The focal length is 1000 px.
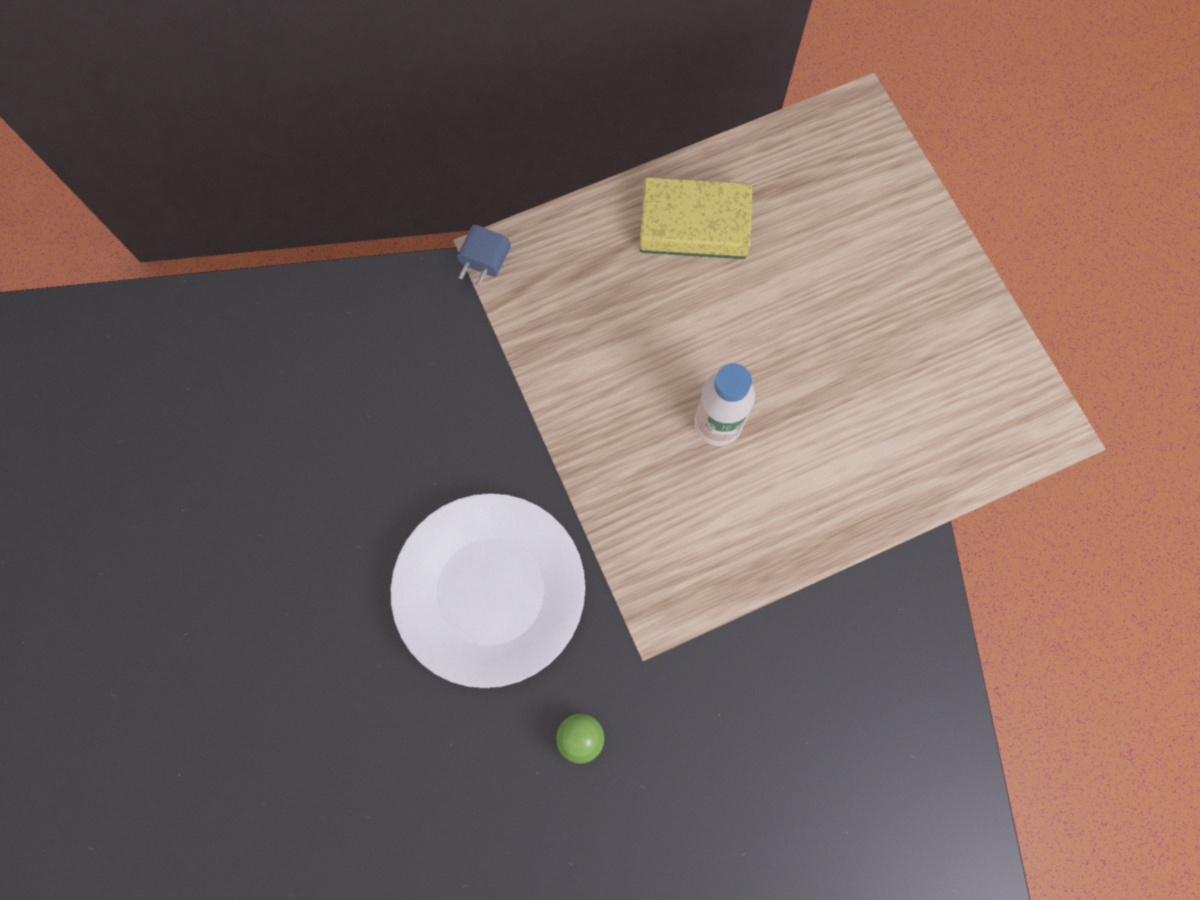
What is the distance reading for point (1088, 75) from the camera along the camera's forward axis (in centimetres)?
174.6

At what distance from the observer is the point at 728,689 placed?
0.871m

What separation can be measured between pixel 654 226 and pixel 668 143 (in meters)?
0.576

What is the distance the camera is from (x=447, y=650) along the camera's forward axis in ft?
2.854

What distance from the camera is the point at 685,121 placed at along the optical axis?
143.5 centimetres

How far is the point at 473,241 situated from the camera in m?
0.963

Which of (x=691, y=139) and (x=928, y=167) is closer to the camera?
(x=928, y=167)

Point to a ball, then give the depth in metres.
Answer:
(580, 738), 0.821 metres

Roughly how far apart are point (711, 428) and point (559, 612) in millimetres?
210

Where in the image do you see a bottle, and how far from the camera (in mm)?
(725, 404), 841 mm

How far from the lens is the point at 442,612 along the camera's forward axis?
2.909ft

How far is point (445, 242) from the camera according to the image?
1.661m

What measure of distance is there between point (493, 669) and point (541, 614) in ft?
0.208

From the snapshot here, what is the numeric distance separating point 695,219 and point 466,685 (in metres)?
0.482

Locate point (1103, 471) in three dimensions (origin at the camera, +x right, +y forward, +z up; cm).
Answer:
(77.6, 154.5, -3.3)

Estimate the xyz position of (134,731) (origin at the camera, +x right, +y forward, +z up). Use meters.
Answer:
(-0.401, 0.863, -0.242)

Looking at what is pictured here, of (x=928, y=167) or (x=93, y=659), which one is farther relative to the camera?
(x=928, y=167)

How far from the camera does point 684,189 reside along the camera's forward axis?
0.973 metres
